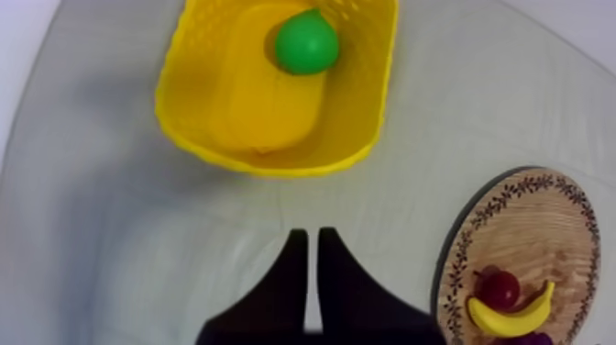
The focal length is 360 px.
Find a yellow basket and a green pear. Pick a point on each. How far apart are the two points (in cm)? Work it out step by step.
Yellow basket: pixel (359, 150), depth ≈ 28.6 cm
Green pear: pixel (307, 43), depth ≈ 34.3 cm
Difference in the image plane ≈ 12.1 cm
Depth difference = 34.3 − 28.6 = 5.7 cm
Straight-line distance = √(difference in the image plane² + depth difference²) = √(12.1² + 5.7²) = 13.4 cm
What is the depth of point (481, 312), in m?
0.385
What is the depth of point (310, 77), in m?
0.401
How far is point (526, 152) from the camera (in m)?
0.430
